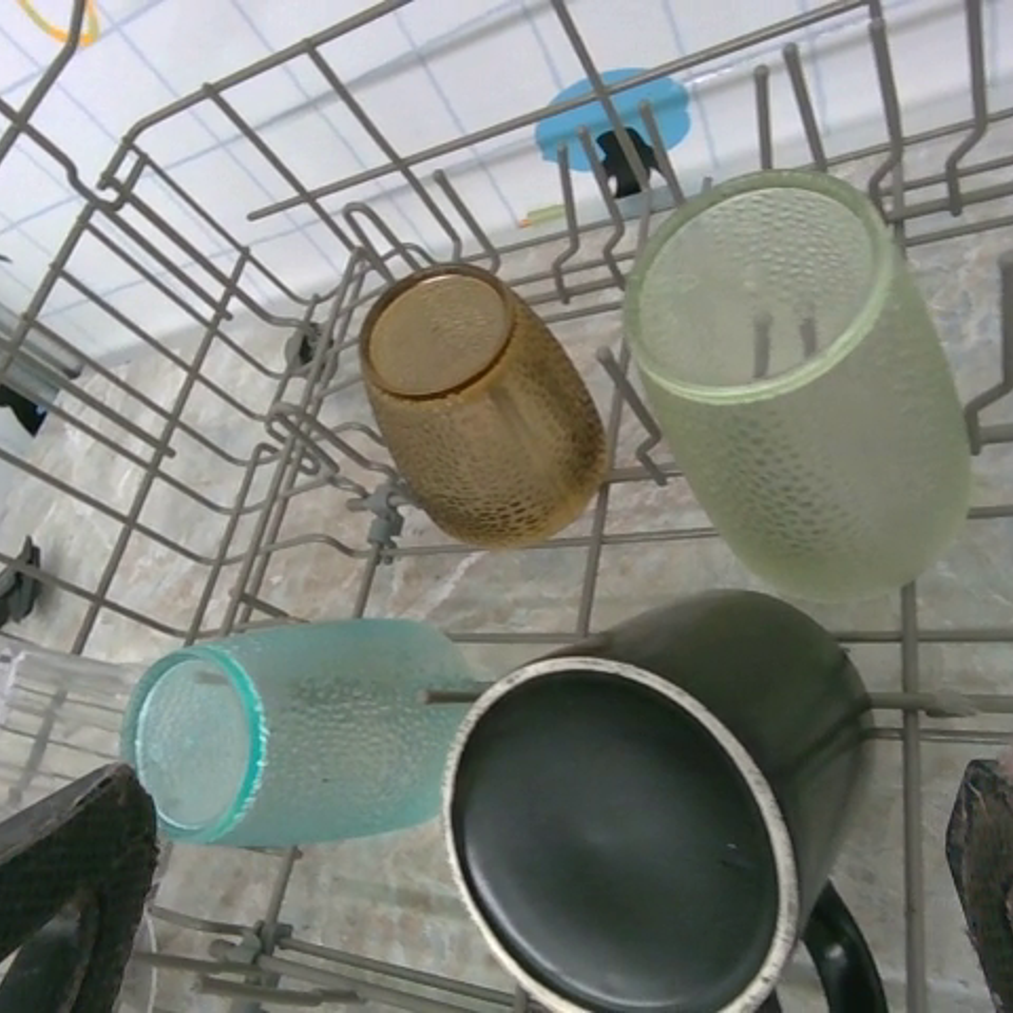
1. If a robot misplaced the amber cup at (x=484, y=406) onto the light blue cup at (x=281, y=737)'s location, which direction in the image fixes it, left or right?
right
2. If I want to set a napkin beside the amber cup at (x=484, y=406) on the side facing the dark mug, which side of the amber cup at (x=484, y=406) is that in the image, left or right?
right
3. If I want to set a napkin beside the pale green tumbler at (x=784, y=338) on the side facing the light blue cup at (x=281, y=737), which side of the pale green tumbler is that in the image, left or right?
left
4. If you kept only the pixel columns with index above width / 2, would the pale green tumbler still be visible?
yes
